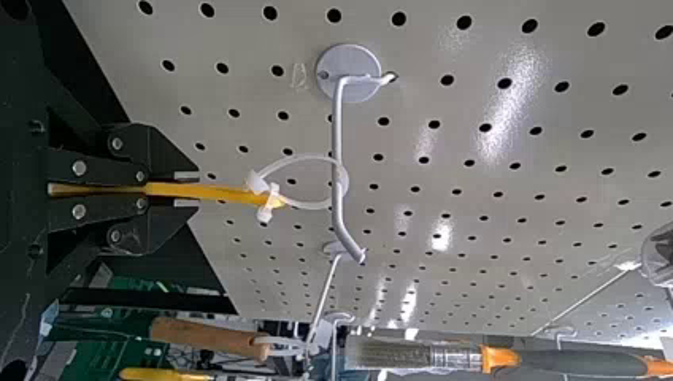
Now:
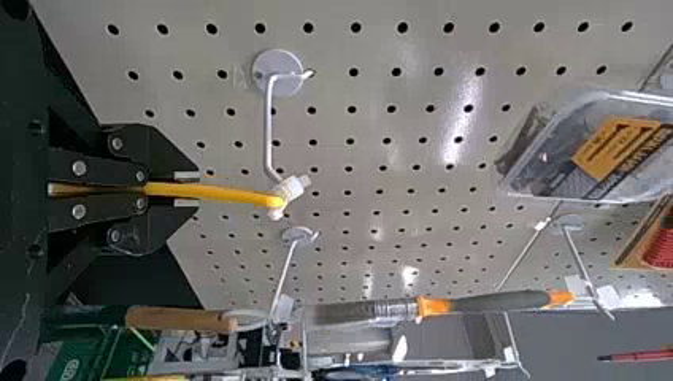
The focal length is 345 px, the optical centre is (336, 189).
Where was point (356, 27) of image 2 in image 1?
[464, 22]
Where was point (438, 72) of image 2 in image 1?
[562, 87]
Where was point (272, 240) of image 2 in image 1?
[311, 250]
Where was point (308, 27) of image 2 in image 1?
[399, 19]
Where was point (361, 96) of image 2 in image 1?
[450, 109]
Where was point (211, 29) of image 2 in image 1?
[270, 13]
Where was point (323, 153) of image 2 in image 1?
[388, 170]
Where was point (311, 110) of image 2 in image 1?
[384, 121]
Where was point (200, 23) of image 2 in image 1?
[257, 6]
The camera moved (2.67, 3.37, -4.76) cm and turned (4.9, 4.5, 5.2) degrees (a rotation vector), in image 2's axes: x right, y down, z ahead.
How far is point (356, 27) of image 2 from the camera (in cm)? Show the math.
Match in image 1: (464, 22)
Lens distortion: small
Corrected for the turn = (464, 22) rotated by (-4.9, -4.5, -5.2) degrees = (417, 51)
Parallax in x = 417 - 356 = 61 px
Pixels from centre = 417 - 336 = 81 px
Depth = (focal length * move right - pixels from centre * move ahead) / parallax = (345 * 2.67 - 81 * (-4.76)) / 61 = (921.15 - (-385.56)) / 61 = 1306.71 / 61 = 21.4 cm
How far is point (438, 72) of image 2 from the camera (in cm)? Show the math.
Match in image 1: (562, 87)
Lens distortion: small
Corrected for the turn = (562, 87) rotated by (-4.9, -4.5, -5.2) degrees = (513, 105)
Parallax in x = 513 - 438 = 75 px
Pixels from centre = 513 - 336 = 177 px
Depth = (focal length * move right - pixels from centre * move ahead) / parallax = (345 * 2.67 - 177 * (-4.76)) / 75 = (921.15 - (-842.52)) / 75 = 1763.67 / 75 = 23.5 cm
